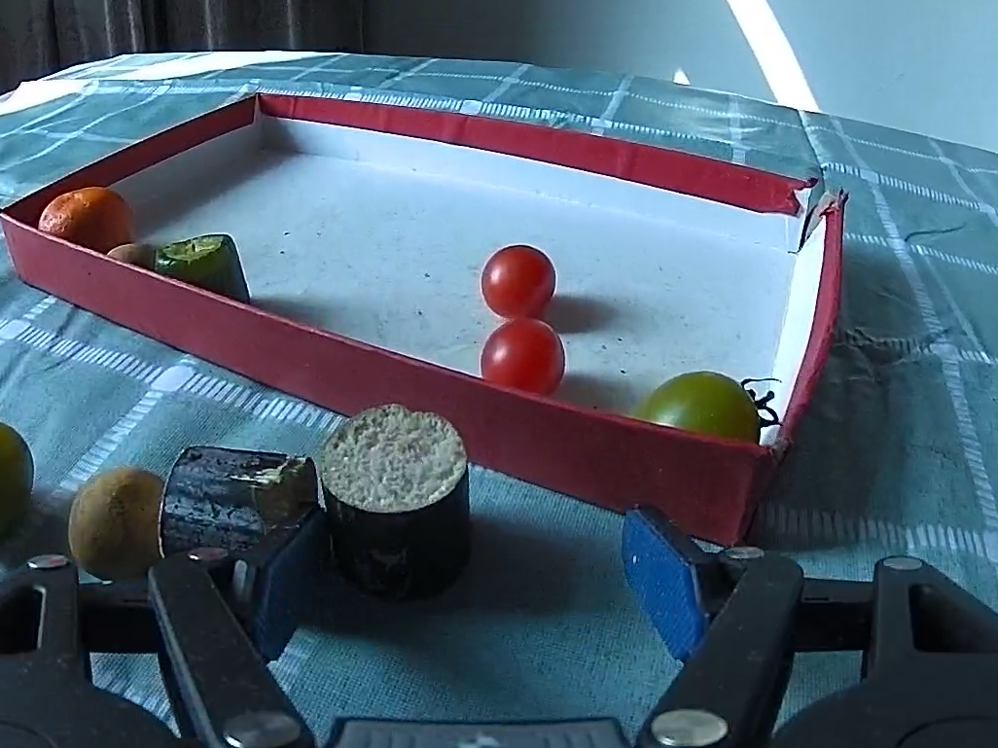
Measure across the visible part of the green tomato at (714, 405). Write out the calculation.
Real size ≈ 2.8 cm
Opposite edges: (650, 392), (757, 414)
Size in pixels = √((757 − 650)² + (414 − 392)²) = 109 px
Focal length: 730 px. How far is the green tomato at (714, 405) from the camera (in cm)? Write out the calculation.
Distance from the camera = focal length × real size ÷ size in pixels = 730 × 2.8 ÷ 109 = 18.8 cm
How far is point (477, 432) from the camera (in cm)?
18.9
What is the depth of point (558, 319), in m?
0.263
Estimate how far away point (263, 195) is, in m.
0.350
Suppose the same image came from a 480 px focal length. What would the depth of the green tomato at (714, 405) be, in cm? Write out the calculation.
Distance from the camera = focal length × real size ÷ size in pixels = 480 × 2.8 ÷ 109 = 12.3 cm
